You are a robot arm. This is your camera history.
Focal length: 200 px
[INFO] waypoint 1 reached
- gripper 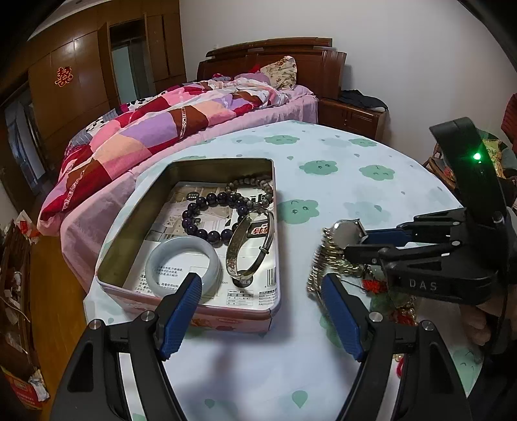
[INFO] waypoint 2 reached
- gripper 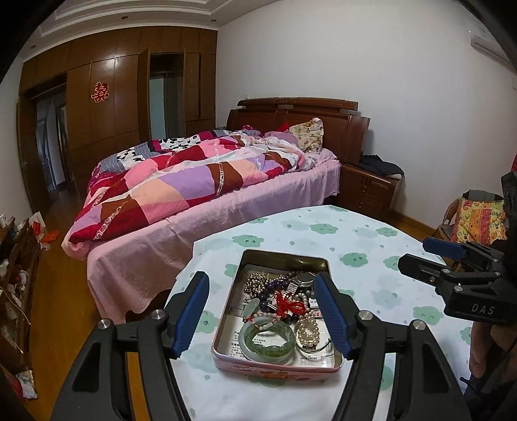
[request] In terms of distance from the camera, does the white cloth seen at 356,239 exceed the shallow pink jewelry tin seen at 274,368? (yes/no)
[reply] Yes.
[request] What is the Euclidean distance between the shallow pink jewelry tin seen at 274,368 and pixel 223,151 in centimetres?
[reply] 129.6 centimetres.
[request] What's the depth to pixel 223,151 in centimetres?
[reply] 126.4 centimetres.
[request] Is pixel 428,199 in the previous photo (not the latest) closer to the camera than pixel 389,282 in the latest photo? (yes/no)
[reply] Yes.
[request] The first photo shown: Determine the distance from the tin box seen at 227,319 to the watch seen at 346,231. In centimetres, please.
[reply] 13.9 centimetres.
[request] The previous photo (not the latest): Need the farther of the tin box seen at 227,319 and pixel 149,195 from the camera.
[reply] Pixel 149,195.
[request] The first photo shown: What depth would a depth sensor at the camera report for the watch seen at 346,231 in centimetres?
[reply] 18.6 centimetres.
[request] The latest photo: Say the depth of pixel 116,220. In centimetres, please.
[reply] 64.5 centimetres.
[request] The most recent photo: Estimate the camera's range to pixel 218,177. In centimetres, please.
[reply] 97.0 centimetres.
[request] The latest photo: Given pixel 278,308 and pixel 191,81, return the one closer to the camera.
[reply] Pixel 278,308.
